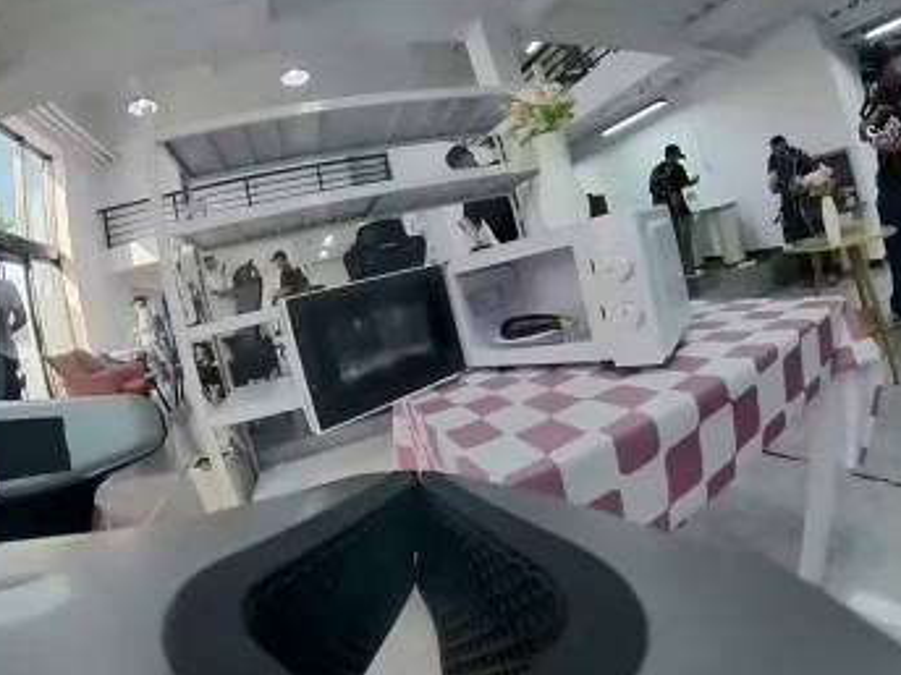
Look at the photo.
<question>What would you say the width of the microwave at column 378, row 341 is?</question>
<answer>24.2 centimetres</answer>
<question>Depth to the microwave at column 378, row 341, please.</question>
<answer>74.2 centimetres</answer>
